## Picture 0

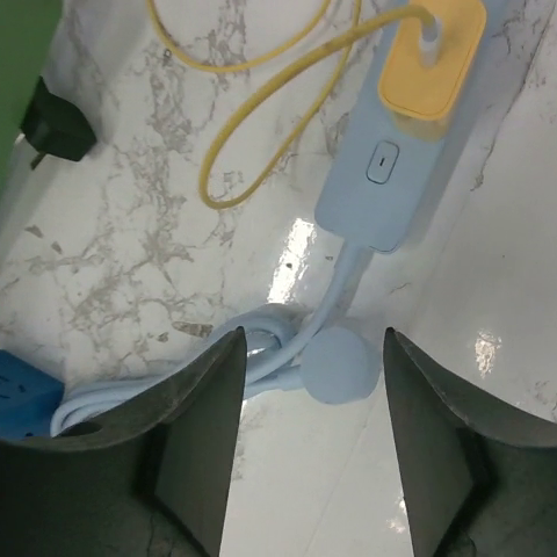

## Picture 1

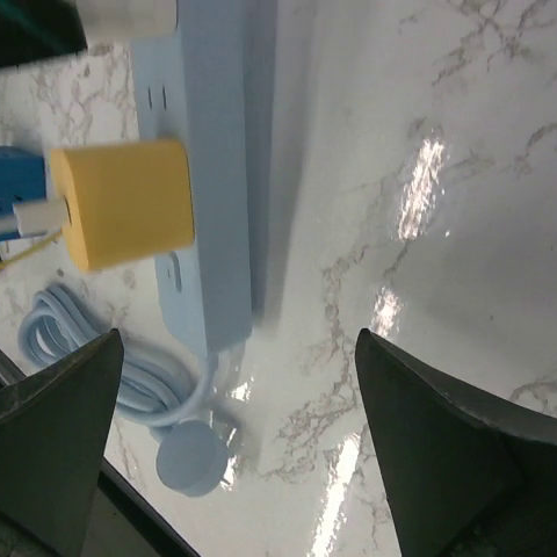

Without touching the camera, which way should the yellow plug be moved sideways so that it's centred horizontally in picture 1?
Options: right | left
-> right
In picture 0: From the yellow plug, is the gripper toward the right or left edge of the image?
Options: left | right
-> left
